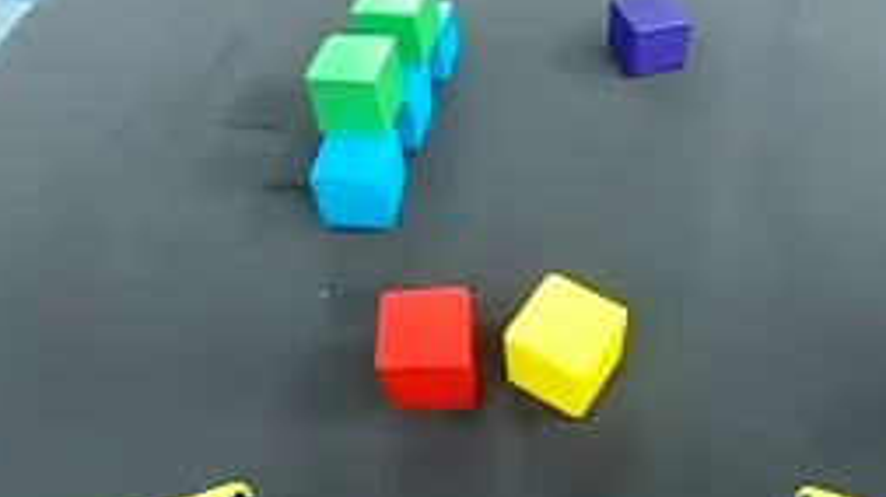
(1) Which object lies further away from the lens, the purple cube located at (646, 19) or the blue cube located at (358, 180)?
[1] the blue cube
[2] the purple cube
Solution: [2]
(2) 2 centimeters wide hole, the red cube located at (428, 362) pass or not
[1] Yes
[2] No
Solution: [2]
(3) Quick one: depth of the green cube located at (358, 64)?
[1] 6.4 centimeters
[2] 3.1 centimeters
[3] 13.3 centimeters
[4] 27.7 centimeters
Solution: [4]
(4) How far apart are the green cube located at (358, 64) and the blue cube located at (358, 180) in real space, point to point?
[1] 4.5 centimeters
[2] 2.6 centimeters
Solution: [1]
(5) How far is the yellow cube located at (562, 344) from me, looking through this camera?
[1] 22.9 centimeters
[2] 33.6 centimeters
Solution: [1]
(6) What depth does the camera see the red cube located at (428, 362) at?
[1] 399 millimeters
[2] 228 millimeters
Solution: [2]
